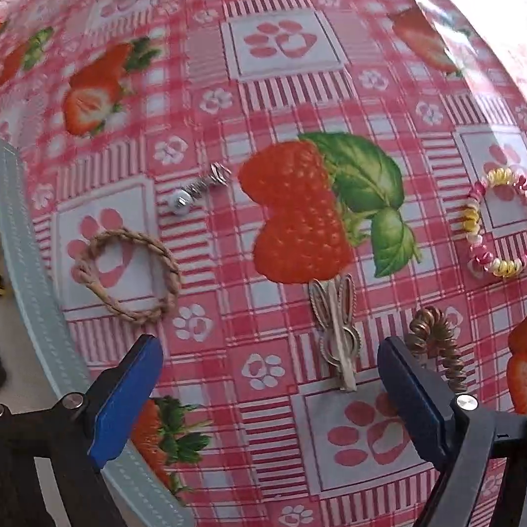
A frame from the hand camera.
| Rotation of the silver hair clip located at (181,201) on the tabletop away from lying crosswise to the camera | 39° |
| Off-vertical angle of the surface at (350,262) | 90° |
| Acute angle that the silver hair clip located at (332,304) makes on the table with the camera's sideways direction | 83° |
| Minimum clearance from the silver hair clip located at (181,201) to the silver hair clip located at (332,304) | 2.5 inches |
